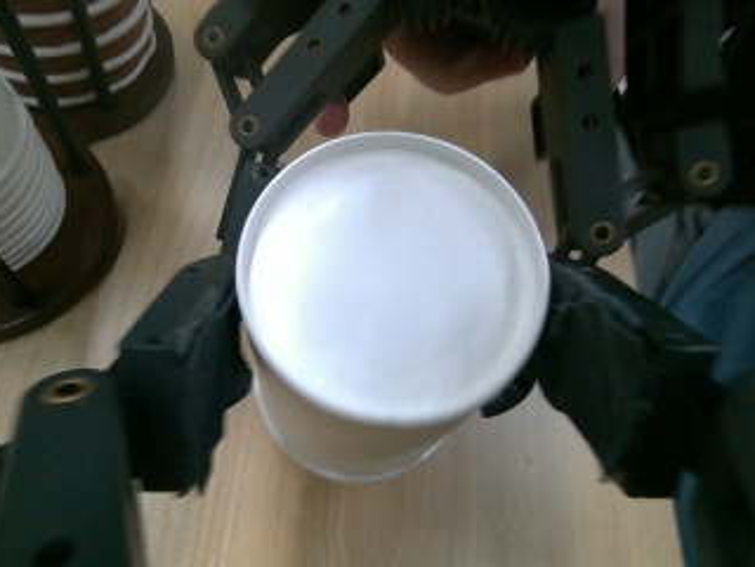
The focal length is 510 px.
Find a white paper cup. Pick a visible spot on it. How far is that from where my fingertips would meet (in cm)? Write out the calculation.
Where the fingertips would meet: pixel (378, 317), depth ≈ 11.4 cm
White paper cup: pixel (395, 277), depth ≈ 8.5 cm
Ahead = object depth − fingertip depth = 8.5 − 11.4 = -2.9 cm
Right of the fingertips ≈ 0.0 cm
Down from the fingertips ≈ -0.8 cm
Straight-line distance = √(ahead² + right² + down²) = √((-2.9)² + 0.0² + (-0.8)²) = 3.0 cm
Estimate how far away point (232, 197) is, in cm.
12.5
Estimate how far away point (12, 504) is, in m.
0.050
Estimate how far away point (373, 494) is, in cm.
19.7
